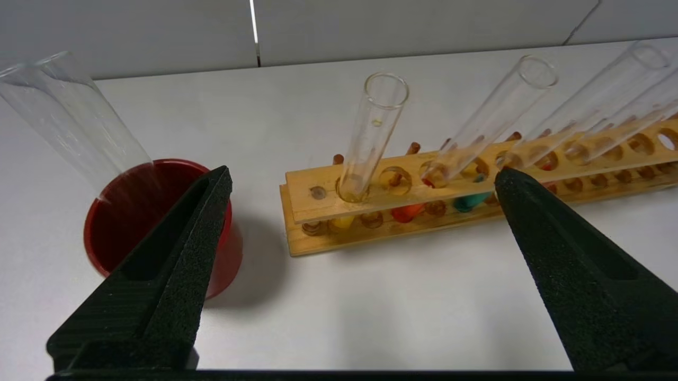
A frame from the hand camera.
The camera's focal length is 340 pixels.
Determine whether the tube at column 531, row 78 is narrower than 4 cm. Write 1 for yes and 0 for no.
1
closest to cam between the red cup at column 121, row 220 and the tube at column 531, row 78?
The tube.
